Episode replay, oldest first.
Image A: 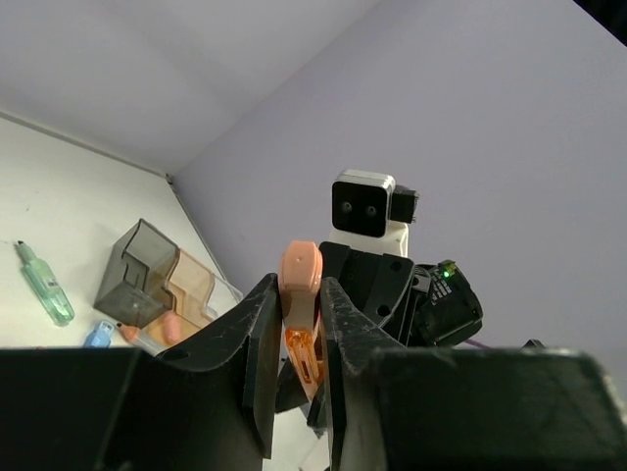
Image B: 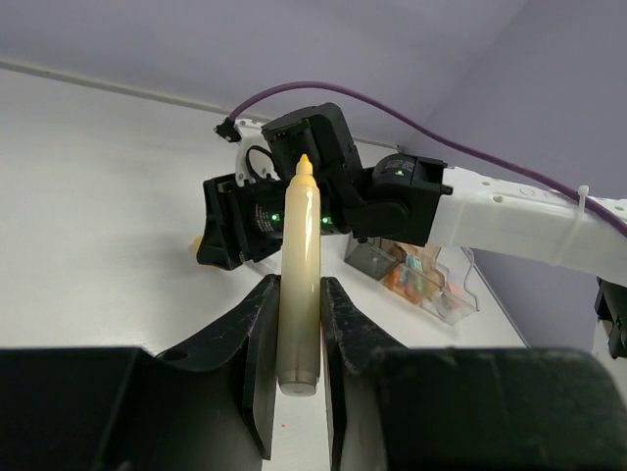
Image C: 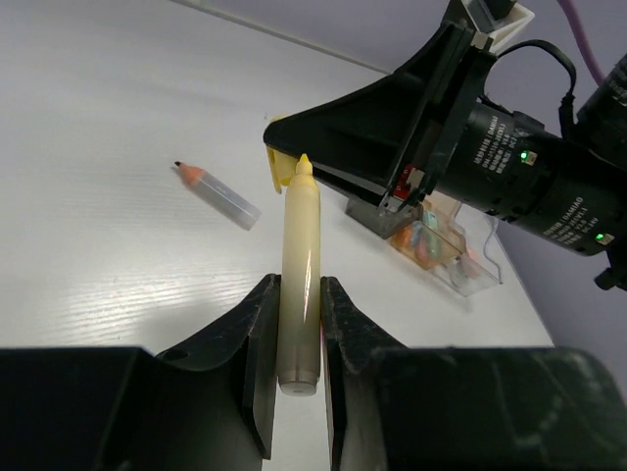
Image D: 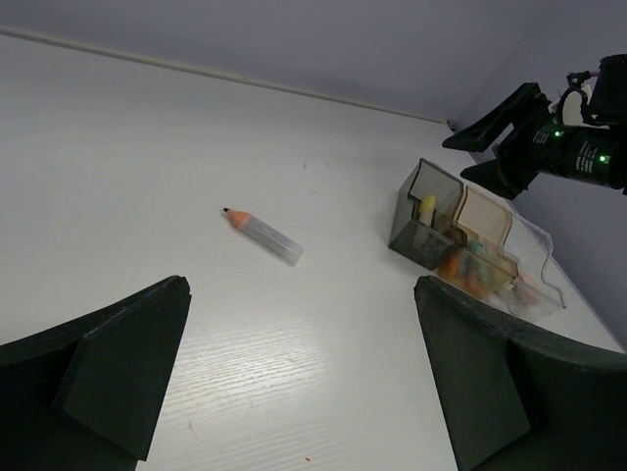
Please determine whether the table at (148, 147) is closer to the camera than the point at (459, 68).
yes

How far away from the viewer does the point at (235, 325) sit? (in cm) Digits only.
35.8

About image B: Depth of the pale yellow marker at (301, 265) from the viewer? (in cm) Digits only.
13.3

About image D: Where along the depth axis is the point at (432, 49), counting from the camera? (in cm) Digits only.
76.7

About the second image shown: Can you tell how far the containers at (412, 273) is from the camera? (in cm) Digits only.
63.1

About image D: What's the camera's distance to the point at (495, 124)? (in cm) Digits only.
45.2

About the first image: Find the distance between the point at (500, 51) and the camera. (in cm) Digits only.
78.0

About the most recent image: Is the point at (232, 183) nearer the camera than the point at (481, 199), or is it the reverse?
point at (232, 183)

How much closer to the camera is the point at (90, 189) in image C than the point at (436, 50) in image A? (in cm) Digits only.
48.9

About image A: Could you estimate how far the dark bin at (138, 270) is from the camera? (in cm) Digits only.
61.8

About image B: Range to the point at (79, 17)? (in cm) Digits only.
53.4

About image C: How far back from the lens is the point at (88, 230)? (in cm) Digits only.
31.7

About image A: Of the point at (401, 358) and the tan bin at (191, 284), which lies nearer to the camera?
point at (401, 358)

